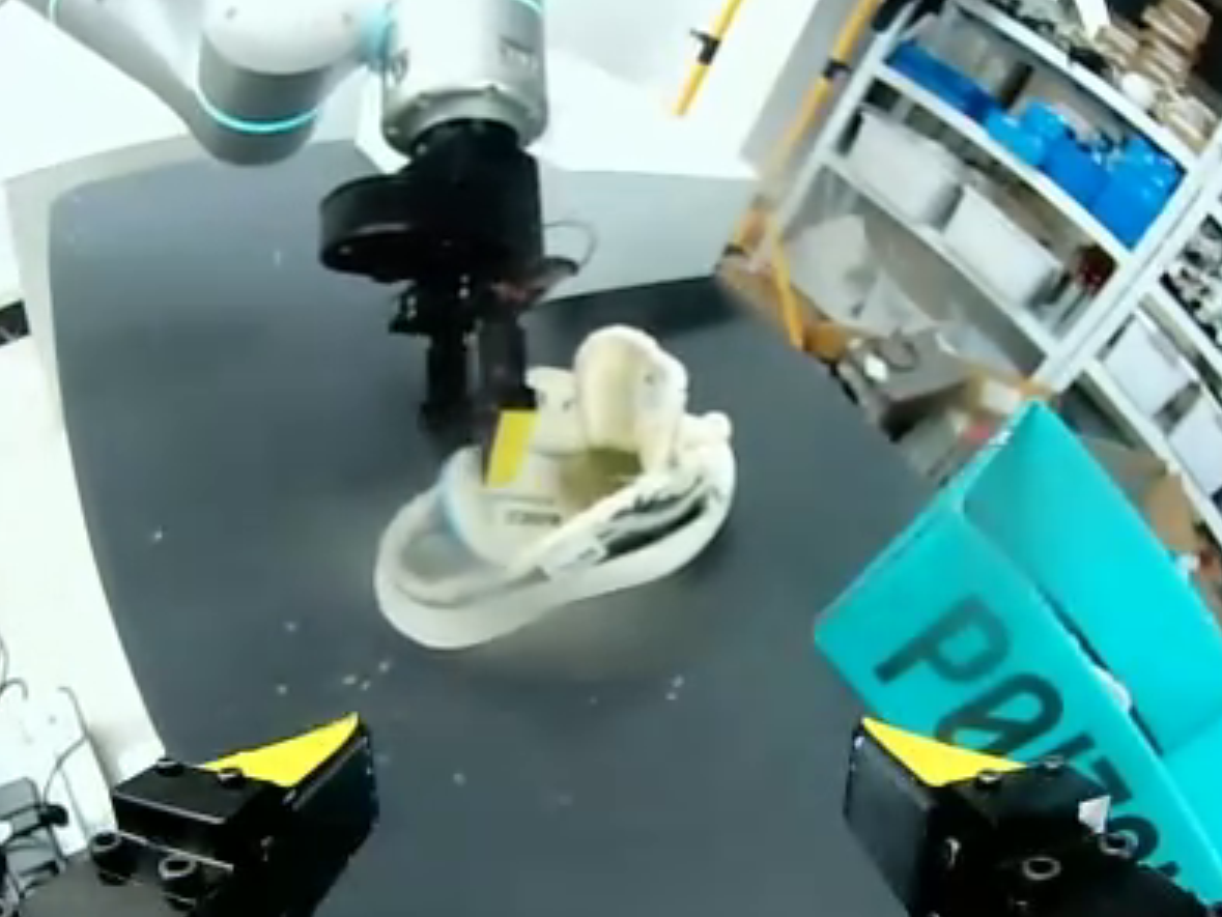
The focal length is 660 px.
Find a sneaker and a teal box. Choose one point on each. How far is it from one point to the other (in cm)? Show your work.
Sneaker: pixel (611, 474), depth ≈ 39.2 cm
Teal box: pixel (1033, 598), depth ≈ 31.5 cm
Gap across the image ≈ 24.9 cm
Depth gap = 39.2 - 31.5 = 7.7 cm
Straight-line distance = sqrt(gap across the image^2 + depth gap^2) = sqrt(24.9^2 + 7.7^2) = 26.1 cm
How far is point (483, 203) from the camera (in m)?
0.289
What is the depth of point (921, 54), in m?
1.772
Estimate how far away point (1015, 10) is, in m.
1.487
